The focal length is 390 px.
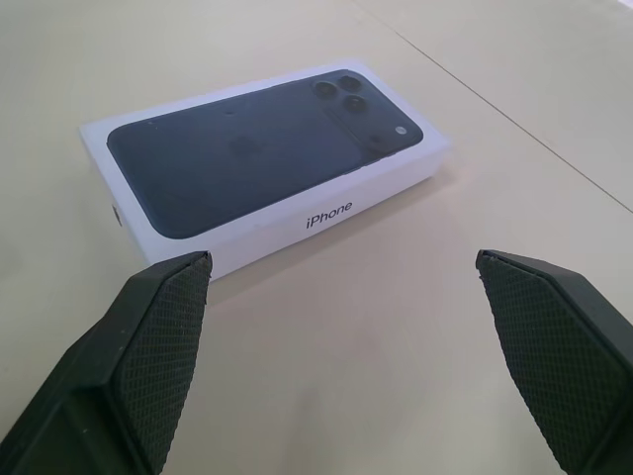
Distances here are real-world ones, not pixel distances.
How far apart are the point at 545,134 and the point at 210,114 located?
24.3 cm

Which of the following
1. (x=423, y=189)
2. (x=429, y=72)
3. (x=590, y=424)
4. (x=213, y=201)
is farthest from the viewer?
(x=429, y=72)

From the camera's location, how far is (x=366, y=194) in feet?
0.66

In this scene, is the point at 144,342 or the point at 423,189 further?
the point at 423,189

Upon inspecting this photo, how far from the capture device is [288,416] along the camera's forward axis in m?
0.14

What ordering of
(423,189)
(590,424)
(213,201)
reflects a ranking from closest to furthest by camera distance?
(590,424) → (213,201) → (423,189)

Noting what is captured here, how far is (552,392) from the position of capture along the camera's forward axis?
0.232ft

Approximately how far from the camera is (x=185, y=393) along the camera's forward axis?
7.7 centimetres

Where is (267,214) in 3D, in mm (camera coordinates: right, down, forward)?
(-19, -10, 168)

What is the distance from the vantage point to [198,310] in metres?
0.09

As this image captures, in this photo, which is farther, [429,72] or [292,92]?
[429,72]

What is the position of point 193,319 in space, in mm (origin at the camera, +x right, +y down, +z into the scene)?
(-26, 18, 87)

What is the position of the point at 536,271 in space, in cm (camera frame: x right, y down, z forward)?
(4.5, 0.7, 7.8)

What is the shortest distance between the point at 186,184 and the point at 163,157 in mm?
19

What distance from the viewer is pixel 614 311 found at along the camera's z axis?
66 millimetres

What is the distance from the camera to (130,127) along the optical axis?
0.19 m

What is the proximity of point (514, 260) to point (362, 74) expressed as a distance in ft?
0.64

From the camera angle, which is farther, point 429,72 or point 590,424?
point 429,72

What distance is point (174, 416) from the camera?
7.2 cm

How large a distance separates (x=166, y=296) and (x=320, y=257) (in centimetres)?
12.3

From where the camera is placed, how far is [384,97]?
0.23 meters

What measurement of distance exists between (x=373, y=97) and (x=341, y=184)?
79mm

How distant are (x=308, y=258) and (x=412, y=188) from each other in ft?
0.27
